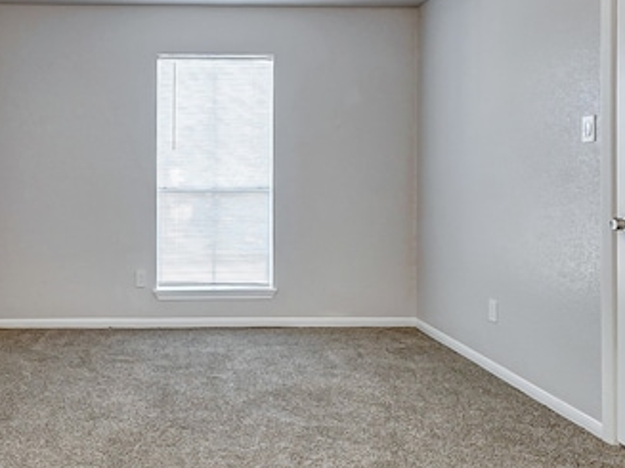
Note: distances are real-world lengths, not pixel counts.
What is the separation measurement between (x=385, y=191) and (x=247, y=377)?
6.28 ft

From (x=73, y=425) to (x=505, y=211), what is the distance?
2445 mm

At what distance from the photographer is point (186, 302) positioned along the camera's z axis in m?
4.50

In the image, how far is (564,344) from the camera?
3.13 m

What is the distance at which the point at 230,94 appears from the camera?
4469 mm

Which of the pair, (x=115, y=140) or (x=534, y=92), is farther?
(x=115, y=140)

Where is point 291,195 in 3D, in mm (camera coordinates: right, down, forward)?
(-169, -288, 4589)

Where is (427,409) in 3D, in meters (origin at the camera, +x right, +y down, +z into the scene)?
(0.50, 0.80, 3.11)

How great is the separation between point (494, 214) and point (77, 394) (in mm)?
2429

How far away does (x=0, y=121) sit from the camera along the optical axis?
4.09 meters

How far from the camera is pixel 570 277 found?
307 centimetres

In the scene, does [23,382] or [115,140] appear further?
[115,140]

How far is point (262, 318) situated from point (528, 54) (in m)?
2.50

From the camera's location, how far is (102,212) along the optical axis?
4.31m

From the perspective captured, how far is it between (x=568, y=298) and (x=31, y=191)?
11.1 ft

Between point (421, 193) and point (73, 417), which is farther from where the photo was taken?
point (421, 193)

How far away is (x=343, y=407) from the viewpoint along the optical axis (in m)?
3.06

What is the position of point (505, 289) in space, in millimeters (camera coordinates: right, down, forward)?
(1000, 278, 3603)

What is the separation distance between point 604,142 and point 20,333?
362 cm

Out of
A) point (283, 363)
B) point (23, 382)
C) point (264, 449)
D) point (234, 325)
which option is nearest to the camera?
point (264, 449)

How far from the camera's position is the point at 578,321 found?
3033mm

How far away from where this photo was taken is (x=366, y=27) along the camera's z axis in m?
4.57

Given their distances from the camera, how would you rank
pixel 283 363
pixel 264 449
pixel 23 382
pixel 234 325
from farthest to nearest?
1. pixel 234 325
2. pixel 283 363
3. pixel 23 382
4. pixel 264 449
